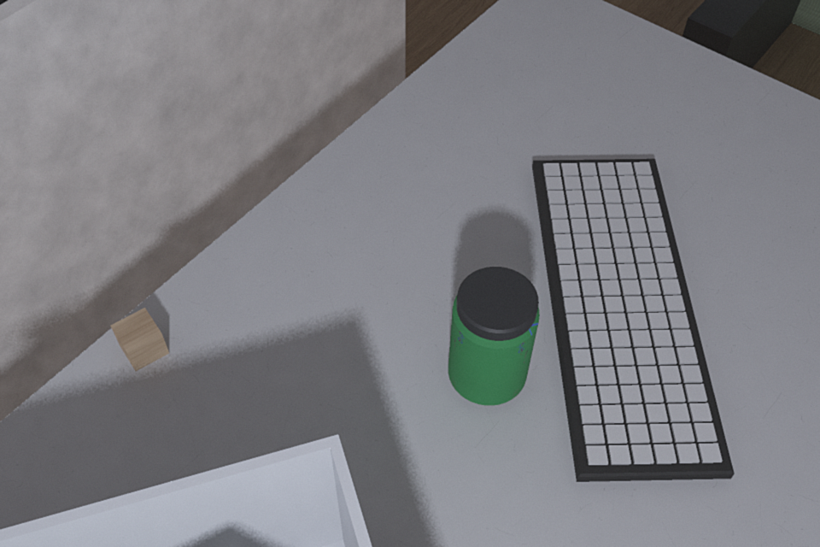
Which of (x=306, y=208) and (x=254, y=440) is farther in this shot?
(x=306, y=208)

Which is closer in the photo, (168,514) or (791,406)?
(168,514)

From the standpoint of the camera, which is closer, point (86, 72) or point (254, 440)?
point (254, 440)

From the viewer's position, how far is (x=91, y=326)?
120.4 cm

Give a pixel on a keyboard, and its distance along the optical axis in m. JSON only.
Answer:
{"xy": [625, 326], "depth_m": 0.844}

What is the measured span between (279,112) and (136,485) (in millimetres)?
666

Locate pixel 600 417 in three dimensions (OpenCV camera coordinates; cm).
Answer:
(16.3, 12.3, 78.9)

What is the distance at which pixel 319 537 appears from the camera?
28.24 inches

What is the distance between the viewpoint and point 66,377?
828 mm

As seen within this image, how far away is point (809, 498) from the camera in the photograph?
0.764 m

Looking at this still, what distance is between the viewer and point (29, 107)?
0.938 m

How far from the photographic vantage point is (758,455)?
2.581 feet

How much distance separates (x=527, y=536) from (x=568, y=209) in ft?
1.116

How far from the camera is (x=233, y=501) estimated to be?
62.1cm

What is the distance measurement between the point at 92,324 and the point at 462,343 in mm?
644

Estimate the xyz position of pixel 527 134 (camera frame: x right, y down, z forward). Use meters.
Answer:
(0.129, -0.153, 1.014)

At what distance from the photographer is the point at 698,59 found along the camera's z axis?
1.090 m

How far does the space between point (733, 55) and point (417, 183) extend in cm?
130.8
